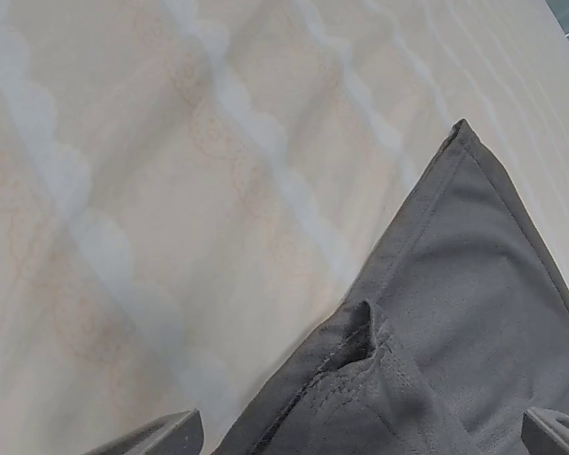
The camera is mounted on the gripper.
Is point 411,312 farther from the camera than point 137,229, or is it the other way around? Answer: I think point 411,312.
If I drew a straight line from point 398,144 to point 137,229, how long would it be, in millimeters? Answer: Close to 151 mm.
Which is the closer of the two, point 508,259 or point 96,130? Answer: Point 96,130 is closer to the camera.
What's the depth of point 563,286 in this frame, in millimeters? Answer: Depth: 252 mm.
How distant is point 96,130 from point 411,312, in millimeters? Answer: Somewhere around 156 mm.
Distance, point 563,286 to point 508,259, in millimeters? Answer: Close to 105 mm.
